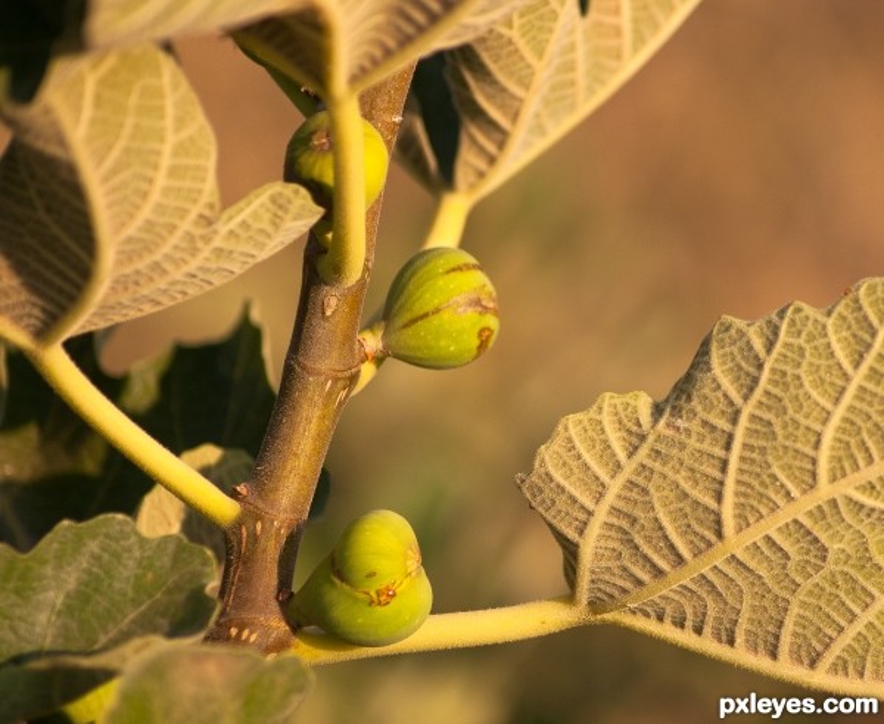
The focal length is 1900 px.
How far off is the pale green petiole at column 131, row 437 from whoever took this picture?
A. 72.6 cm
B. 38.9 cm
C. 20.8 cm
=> B.
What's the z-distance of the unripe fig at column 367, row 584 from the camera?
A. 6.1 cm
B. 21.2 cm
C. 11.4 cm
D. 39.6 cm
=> D.
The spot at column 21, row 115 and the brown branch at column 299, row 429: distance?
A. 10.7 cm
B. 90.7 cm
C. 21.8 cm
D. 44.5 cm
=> A.
